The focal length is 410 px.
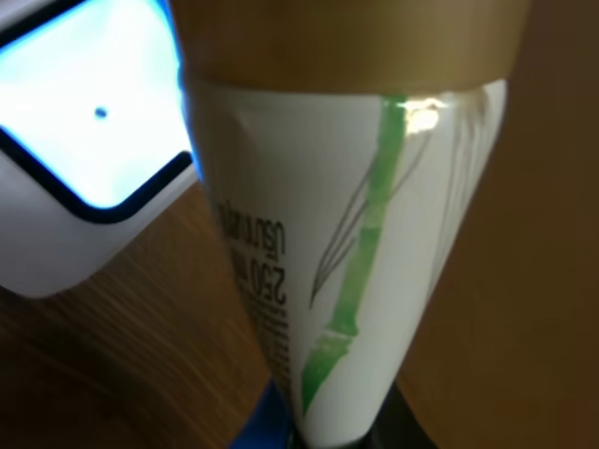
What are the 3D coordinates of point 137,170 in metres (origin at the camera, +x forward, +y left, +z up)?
(0.156, 0.060, 0.020)

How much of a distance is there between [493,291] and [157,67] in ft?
0.825

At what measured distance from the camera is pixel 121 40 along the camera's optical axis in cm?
14.8

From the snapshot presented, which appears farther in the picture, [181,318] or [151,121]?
[181,318]

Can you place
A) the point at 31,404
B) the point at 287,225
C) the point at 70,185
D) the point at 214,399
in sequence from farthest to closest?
the point at 214,399 → the point at 31,404 → the point at 70,185 → the point at 287,225

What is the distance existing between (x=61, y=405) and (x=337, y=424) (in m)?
0.177

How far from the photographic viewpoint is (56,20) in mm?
138

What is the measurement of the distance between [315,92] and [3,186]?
0.130 meters

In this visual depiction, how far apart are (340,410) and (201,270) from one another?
198 mm

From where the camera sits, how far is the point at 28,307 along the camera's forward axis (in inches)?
7.33

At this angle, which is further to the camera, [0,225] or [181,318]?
[181,318]

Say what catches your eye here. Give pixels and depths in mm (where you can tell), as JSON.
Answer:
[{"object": "gold cap", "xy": [348, 39]}, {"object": "white tube", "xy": [348, 251], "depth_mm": 54}, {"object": "white scanner", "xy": [50, 164], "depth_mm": 141}]

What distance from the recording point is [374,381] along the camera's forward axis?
62mm

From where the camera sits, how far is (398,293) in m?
0.059

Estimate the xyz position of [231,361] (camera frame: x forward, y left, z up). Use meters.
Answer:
(0.254, 0.041, -0.084)

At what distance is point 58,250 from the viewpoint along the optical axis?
0.151 m

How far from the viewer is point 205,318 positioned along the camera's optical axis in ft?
0.808

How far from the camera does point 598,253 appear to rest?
0.223 meters
